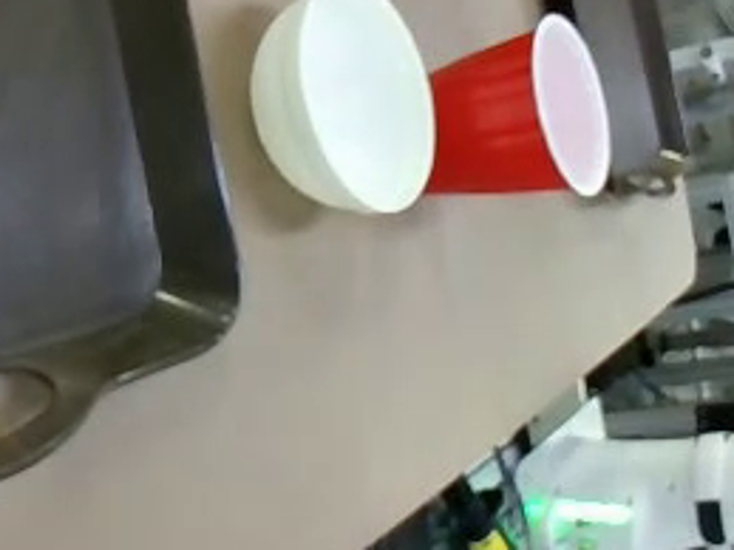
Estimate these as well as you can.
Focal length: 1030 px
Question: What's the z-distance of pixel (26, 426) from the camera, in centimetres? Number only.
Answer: 32.2

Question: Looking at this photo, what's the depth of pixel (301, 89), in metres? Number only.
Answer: 0.435

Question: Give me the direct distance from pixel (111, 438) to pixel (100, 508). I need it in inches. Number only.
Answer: 1.1

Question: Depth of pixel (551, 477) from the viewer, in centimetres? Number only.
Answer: 105.4

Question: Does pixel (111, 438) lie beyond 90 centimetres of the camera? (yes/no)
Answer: no

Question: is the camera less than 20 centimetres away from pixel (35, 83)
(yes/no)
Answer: no

